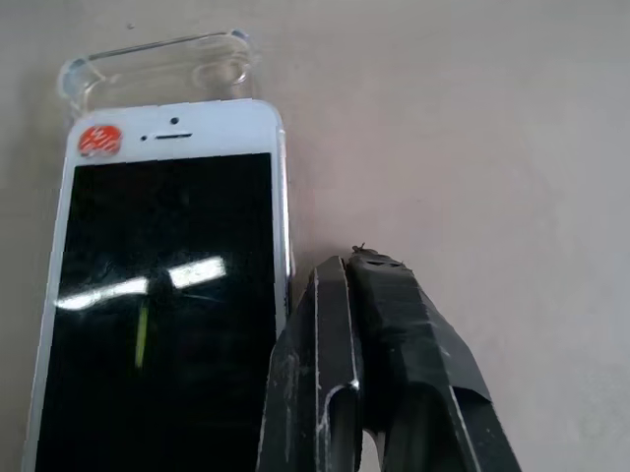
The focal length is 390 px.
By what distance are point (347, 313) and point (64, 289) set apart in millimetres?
69

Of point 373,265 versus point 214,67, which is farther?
point 214,67

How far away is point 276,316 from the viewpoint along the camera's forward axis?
88 millimetres

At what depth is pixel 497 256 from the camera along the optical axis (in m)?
0.101

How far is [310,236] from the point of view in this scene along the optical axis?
0.106 meters

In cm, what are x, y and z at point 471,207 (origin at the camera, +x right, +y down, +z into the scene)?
(4.4, -0.8, 10.5)

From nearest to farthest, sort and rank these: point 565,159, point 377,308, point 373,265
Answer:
point 377,308, point 373,265, point 565,159

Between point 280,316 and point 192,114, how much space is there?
58 mm

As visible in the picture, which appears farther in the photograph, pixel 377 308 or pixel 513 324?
pixel 513 324

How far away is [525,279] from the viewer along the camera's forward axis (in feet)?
0.324

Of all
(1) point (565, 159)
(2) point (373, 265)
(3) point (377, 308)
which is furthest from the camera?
(1) point (565, 159)

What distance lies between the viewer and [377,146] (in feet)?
0.365

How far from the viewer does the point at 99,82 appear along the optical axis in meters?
0.122

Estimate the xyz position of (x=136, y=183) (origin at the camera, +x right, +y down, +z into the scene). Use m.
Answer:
(-0.045, -0.014, 0.099)

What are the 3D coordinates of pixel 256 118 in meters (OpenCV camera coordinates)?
(-0.014, -0.031, 0.102)

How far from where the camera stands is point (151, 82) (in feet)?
0.397

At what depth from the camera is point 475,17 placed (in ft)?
0.403

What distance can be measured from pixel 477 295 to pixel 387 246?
0.085ft

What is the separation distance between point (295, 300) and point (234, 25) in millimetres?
92

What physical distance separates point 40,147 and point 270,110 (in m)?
0.073

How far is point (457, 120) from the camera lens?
0.113 metres

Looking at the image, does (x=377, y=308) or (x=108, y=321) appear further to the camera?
(x=108, y=321)

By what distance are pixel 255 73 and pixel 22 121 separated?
74 mm
